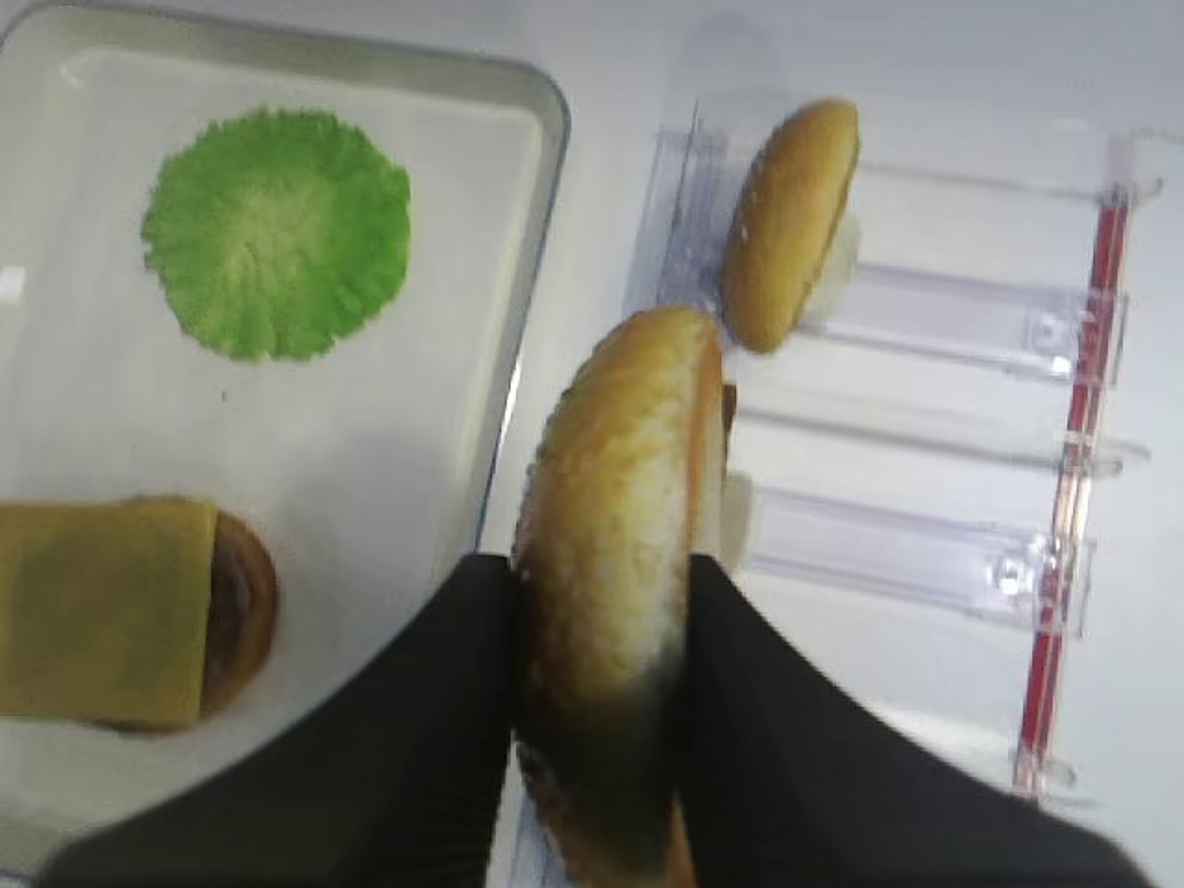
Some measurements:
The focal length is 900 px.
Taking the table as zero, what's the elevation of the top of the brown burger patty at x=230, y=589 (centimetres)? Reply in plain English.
Measured up from the table, the highest point of the brown burger patty at x=230, y=589 is at 4.0cm.
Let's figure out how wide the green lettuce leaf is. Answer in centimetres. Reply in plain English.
From the image, the width of the green lettuce leaf is estimated at 12.1cm.
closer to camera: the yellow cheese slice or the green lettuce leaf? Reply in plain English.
Measured from the camera, the closer of the yellow cheese slice and the green lettuce leaf is the yellow cheese slice.
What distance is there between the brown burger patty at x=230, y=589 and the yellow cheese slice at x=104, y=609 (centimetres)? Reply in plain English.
The distance separating the brown burger patty at x=230, y=589 and the yellow cheese slice at x=104, y=609 is roughly 4.4cm.
